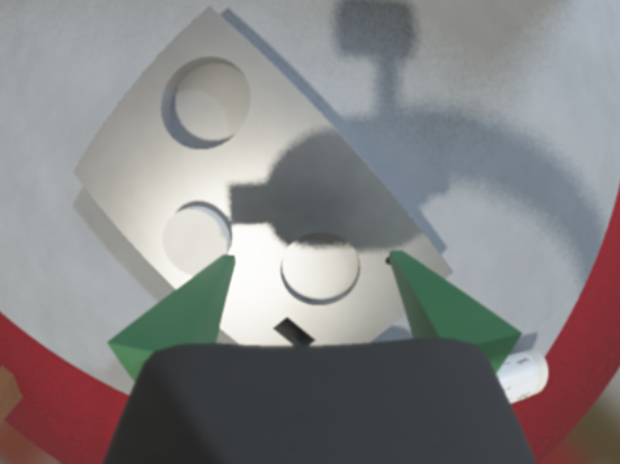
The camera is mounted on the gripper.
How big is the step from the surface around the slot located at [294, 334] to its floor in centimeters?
1.8
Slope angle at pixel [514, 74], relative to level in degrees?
0
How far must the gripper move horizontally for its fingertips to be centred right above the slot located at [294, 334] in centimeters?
6.5
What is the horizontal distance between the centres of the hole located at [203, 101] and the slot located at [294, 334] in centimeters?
14.6
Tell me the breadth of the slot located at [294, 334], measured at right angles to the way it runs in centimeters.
1.3
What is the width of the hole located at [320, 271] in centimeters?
4.6
